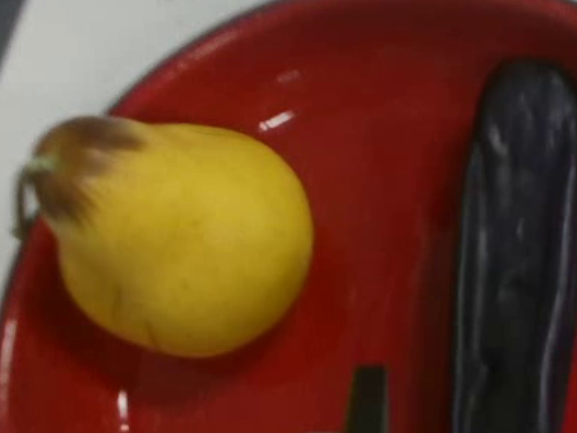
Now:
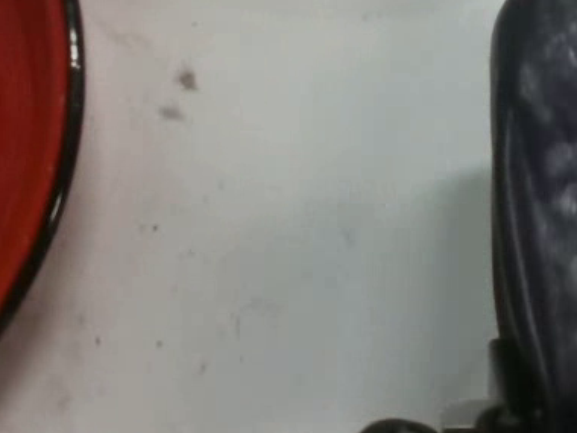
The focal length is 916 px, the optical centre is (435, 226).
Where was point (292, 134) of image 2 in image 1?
out of view
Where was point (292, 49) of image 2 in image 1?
out of view
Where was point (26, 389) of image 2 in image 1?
out of view
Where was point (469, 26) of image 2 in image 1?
out of view
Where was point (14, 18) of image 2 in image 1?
out of view
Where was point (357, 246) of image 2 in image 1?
out of view
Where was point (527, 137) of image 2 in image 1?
moved
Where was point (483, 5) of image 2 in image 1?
out of view
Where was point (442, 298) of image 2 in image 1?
out of view
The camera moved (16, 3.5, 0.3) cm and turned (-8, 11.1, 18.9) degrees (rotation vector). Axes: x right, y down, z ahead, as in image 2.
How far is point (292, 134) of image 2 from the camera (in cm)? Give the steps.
In image 1: out of view, so can't triangulate
Depth ≈ 28.5 cm
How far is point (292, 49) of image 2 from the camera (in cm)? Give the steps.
In image 1: out of view, so can't triangulate
Depth ≈ 29.0 cm
